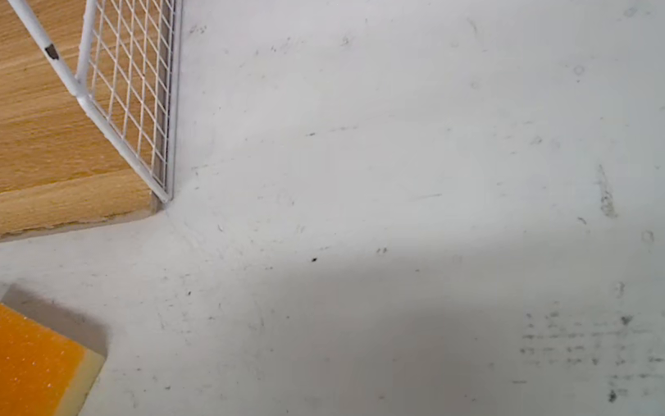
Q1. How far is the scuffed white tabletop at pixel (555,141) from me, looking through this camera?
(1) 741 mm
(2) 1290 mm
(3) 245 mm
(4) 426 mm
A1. 3

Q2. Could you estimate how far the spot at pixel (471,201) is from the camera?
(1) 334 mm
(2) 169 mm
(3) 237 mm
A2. 3

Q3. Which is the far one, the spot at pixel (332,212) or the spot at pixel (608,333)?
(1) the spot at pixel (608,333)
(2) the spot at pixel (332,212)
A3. 2

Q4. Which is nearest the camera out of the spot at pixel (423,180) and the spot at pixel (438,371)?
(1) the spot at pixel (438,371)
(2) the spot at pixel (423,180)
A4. 1

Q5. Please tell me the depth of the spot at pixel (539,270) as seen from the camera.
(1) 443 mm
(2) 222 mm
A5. 2

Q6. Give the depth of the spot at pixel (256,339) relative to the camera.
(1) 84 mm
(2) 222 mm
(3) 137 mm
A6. 2

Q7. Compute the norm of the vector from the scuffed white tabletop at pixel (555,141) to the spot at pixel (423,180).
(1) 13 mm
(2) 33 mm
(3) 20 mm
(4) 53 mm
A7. 4

